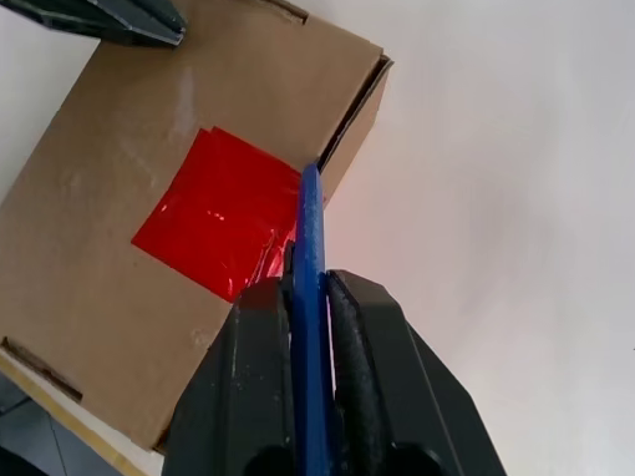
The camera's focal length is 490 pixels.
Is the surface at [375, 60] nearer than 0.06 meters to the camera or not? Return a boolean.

false

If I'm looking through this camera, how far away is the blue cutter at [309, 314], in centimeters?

approx. 8.4 centimeters

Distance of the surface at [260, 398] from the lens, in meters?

approx. 0.060 meters

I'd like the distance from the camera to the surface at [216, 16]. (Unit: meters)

approx. 0.141 meters

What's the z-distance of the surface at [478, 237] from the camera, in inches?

approx. 7.7 inches

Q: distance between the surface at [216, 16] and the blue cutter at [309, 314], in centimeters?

approx. 10.0 centimeters

